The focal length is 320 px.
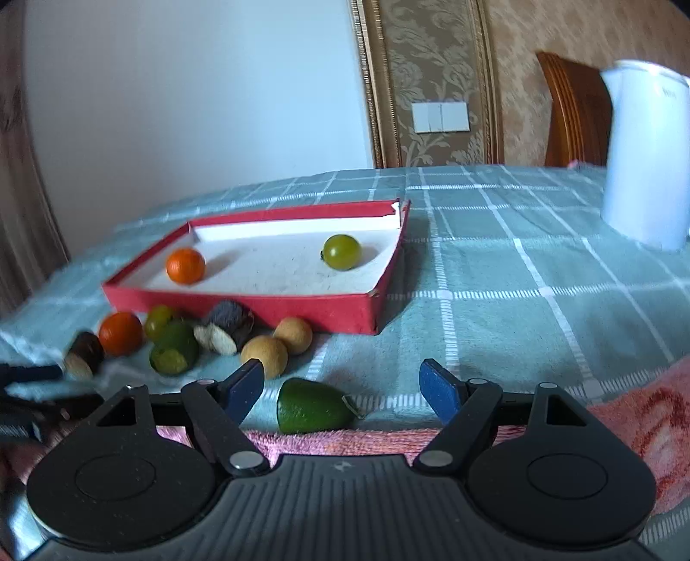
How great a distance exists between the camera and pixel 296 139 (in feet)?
2.900

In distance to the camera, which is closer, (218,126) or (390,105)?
(390,105)

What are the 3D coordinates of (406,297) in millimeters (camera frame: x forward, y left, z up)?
(253, -51, -7)

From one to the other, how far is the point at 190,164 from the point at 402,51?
0.718 metres

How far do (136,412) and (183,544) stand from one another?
0.047 meters

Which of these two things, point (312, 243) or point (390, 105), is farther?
point (390, 105)

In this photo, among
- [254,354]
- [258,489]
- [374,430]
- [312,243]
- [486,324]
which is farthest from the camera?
[312,243]

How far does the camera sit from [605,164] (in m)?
0.795

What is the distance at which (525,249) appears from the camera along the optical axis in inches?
11.37

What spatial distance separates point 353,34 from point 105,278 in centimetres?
81.6

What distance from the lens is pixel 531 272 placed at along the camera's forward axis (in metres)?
0.254

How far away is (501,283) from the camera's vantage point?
249mm

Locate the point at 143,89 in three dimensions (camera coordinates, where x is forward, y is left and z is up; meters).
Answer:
(0.734, 0.628, 0.629)

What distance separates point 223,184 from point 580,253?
3.125 ft

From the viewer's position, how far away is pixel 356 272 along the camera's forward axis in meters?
0.295

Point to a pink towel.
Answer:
[625,414]

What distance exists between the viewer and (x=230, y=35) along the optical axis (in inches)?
27.25

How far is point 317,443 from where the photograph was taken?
14.0 centimetres
